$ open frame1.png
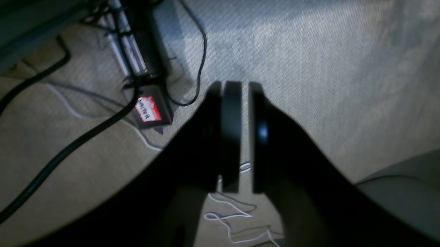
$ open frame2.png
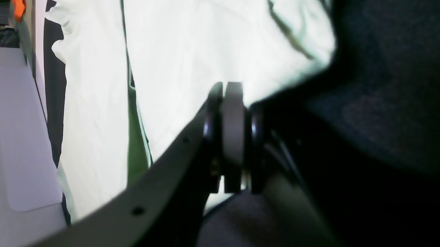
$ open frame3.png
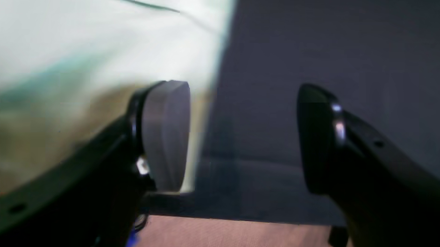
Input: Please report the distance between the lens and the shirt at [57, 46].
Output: About 17.3 cm.
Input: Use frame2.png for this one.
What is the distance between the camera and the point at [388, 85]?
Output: About 8.1 cm.
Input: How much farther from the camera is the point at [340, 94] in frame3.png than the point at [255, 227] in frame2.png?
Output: 8.2 cm.
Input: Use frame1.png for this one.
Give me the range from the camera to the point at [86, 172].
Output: About 91.3 cm.
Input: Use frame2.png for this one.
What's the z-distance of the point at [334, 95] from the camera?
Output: About 9.2 cm.
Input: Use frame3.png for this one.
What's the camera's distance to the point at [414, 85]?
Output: About 23.2 cm.
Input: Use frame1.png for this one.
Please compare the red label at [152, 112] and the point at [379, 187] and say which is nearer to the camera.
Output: The red label at [152, 112].
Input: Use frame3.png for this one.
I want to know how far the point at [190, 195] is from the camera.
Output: About 21.1 cm.
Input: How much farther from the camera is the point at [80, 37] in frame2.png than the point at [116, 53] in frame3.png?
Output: 18.7 cm.
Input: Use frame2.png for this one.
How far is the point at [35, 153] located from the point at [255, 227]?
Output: About 73.5 cm.
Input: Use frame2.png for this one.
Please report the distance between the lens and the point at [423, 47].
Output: About 7.2 cm.
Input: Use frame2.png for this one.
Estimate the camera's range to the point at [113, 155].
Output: About 30.4 cm.
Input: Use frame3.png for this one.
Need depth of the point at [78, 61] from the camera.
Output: About 17.1 cm.
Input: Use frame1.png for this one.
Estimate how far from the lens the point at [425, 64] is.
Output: About 72.5 cm.
